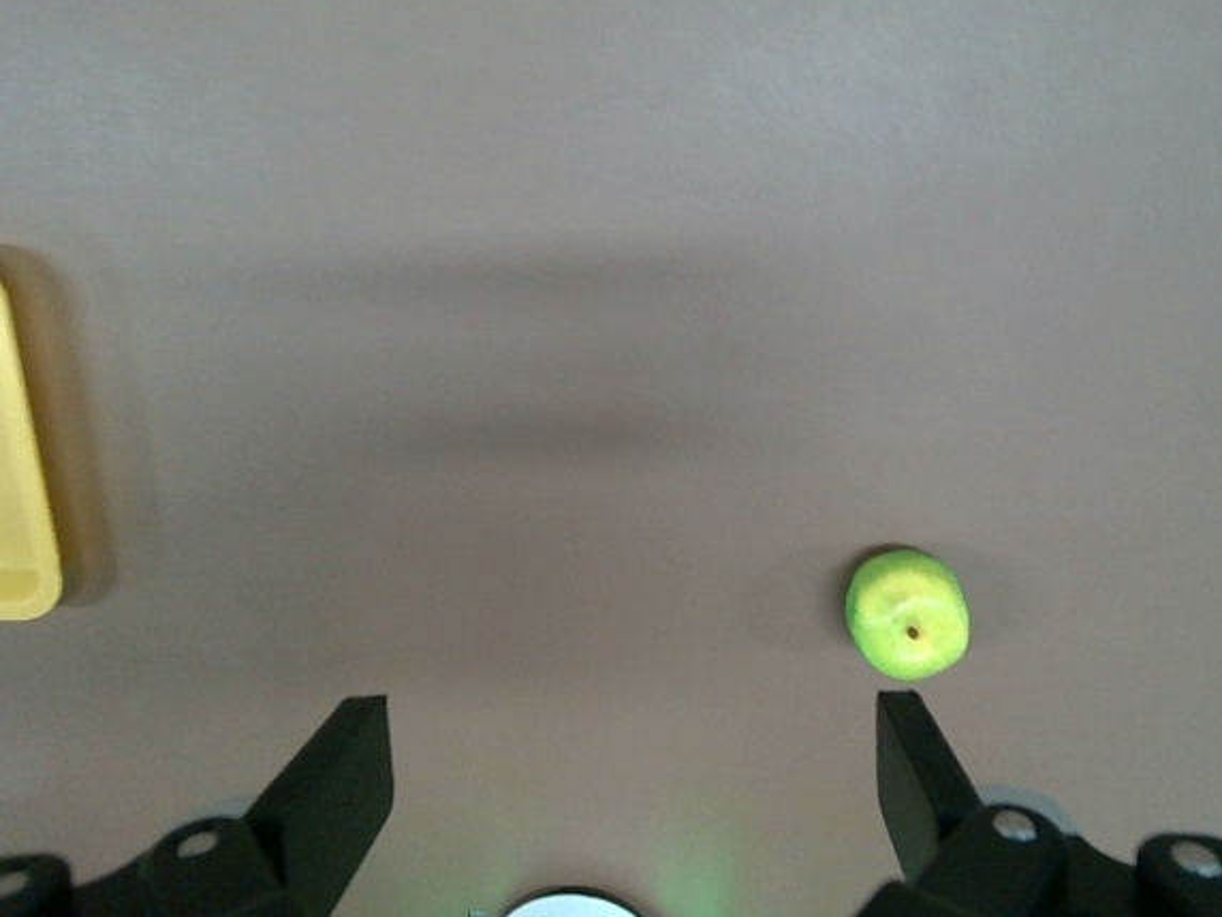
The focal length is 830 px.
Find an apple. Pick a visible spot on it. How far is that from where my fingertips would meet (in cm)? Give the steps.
Where the fingertips would meet: pixel (634, 708), depth ≈ 16.4 cm
Apple: pixel (904, 601), depth ≈ 52.7 cm
Forward = object depth − fingertip depth = 52.7 − 16.4 = 36.3 cm
Right of the fingertips ≈ 14.9 cm
Down from the fingertips ≈ 6.4 cm
Total distance = √(forward² + right² + down²) = √(36.3² + 14.9² + 6.4²) = 39.8 cm
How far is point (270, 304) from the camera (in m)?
0.542
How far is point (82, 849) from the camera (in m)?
0.682
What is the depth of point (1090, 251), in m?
0.514
